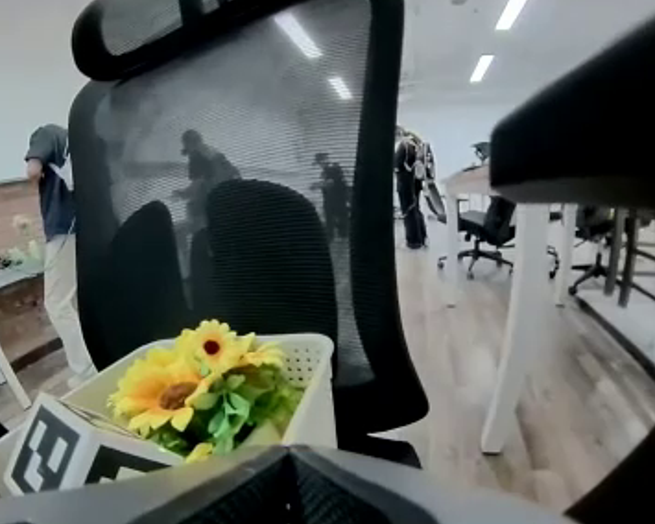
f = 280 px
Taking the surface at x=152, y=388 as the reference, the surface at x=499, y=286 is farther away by 179 cm.
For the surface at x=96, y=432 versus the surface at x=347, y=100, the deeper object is the surface at x=347, y=100.
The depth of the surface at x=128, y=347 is 32 cm.
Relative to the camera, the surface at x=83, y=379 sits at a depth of 108 cm.
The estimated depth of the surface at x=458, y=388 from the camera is 98 cm.
